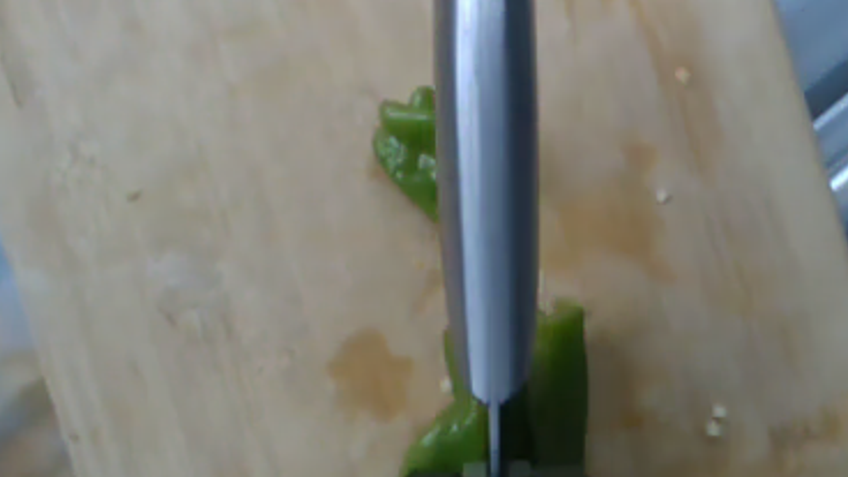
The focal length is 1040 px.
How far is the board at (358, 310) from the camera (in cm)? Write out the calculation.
Real size ≈ 23.3 cm
Edge pixels: (55, 403), (820, 171)
Size in pixels = √((820 - 55)² + (403 - 171)²) = 799 px
Depth = focal length · real size / size in pixels = 1040 · 23.3 / 799 = 30.3 cm
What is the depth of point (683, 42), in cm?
30.1
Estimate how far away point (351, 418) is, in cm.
30.5
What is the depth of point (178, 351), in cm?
30.5
